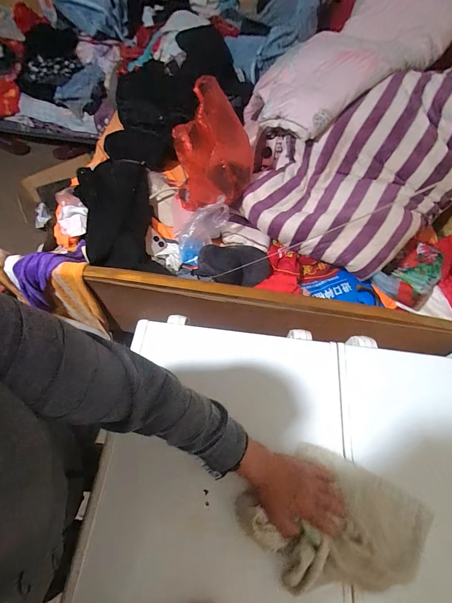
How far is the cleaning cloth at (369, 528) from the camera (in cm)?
48.3
